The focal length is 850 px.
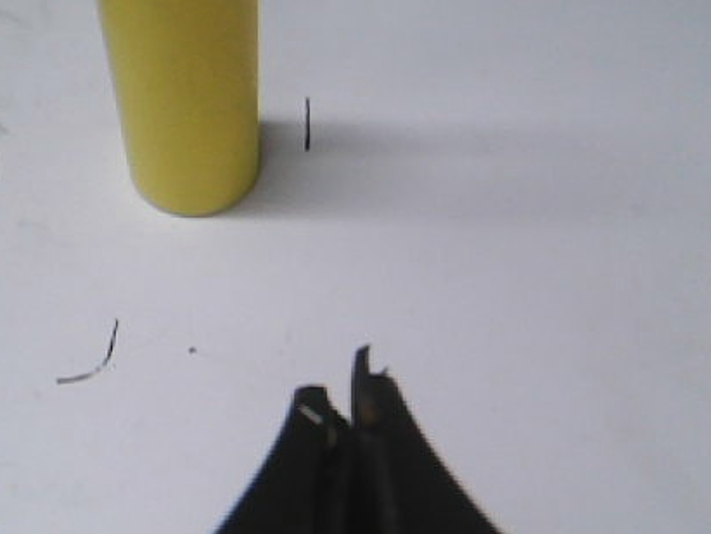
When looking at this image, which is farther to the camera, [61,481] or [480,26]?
[480,26]

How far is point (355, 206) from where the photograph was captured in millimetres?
428

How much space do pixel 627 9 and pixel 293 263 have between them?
11.21 inches

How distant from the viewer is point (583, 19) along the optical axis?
20.56 inches

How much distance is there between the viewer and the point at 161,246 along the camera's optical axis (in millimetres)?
403

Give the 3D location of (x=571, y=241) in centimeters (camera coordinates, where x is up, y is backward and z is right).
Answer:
(1.3, -43.0, 10.8)

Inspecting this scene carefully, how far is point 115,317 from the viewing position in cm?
38.0

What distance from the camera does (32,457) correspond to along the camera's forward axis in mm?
344

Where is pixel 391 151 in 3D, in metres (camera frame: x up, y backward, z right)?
(0.062, -0.450, 0.019)

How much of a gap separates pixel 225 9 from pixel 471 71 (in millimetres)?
217

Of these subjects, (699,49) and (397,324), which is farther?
(699,49)

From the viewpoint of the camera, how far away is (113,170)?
1.389 ft

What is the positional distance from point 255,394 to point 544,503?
127mm

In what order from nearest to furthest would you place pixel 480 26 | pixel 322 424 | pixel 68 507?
pixel 322 424 → pixel 68 507 → pixel 480 26

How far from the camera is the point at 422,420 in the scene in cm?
37.0

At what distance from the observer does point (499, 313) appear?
403 millimetres

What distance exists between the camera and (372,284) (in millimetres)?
404

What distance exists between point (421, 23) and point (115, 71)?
0.225 metres

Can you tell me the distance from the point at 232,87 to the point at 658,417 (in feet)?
0.760

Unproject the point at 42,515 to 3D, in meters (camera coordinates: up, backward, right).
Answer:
(-0.095, -0.332, -0.120)

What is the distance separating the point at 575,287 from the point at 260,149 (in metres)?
0.173

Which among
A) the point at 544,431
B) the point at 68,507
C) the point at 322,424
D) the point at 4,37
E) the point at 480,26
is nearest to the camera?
the point at 322,424

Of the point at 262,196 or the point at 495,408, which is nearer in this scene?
the point at 495,408
